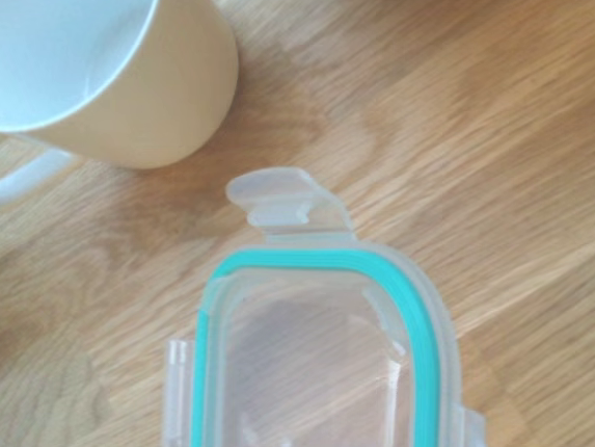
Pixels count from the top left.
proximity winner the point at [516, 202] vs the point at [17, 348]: The point at [516, 202].
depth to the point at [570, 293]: 0.231 m.
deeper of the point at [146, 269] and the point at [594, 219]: The point at [146, 269].
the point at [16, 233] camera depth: 0.318 m.
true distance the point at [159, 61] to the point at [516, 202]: 0.144 m.
